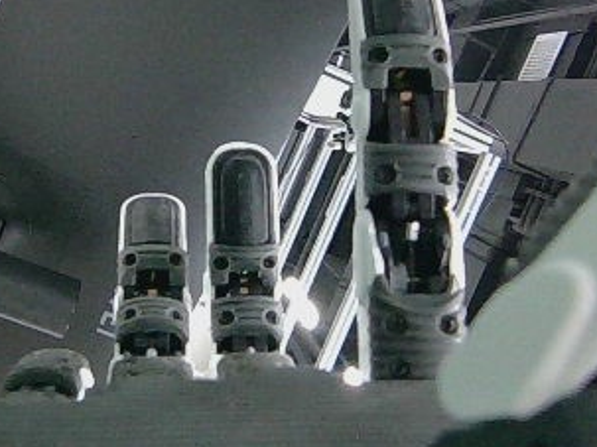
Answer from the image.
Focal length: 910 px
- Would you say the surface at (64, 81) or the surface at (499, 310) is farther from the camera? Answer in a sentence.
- The farther one is the surface at (64, 81).
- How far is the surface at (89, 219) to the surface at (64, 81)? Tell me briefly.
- Best guess: 10.0 cm.
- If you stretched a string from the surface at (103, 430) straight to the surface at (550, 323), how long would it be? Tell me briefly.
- Around 4.9 cm, point to point.
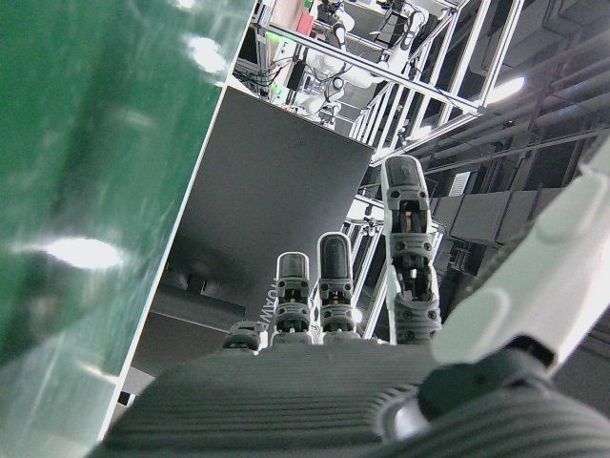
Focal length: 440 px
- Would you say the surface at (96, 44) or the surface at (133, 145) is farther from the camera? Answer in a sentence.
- The farther one is the surface at (133, 145).
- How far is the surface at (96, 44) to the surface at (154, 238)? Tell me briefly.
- Best guess: 11.2 cm.
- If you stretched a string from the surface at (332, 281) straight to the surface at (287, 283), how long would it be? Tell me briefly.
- Around 2.6 cm, point to point.
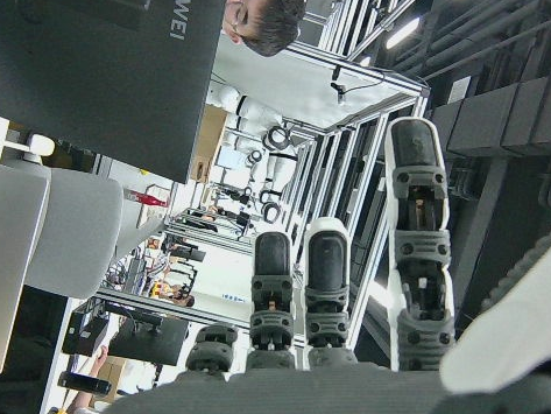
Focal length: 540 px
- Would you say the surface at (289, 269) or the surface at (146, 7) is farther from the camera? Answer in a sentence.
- The farther one is the surface at (146, 7).
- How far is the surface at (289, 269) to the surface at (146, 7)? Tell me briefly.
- Best guess: 49.7 cm.
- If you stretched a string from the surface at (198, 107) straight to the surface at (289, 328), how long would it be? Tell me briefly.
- Around 57.7 cm, point to point.
